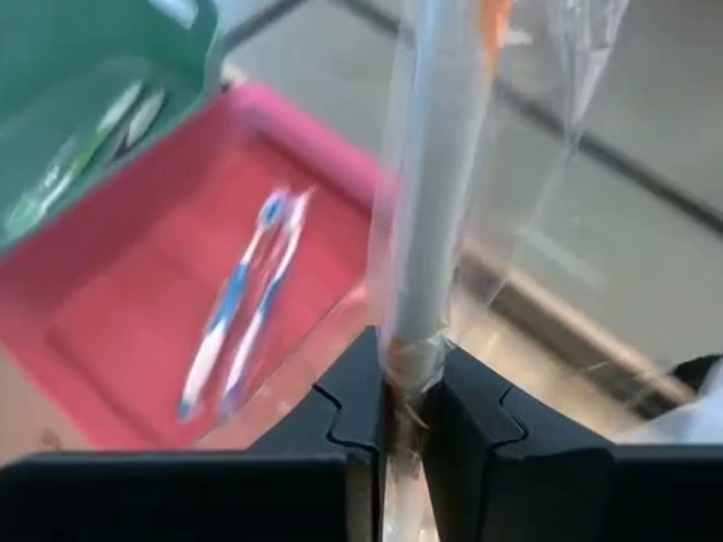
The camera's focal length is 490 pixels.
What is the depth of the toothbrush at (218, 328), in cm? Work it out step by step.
Actual size ≈ 18.8 cm
Endpoints: (178, 418), (280, 190)
Size in the image = √((280 - 178)² + (418 - 190)²) = 250 px
Depth = focal length · actual size / size in the image = 490 · 18.8 / 250 = 36.8 cm
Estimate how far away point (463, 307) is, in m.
0.39
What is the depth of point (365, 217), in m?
0.41
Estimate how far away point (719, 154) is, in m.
1.61
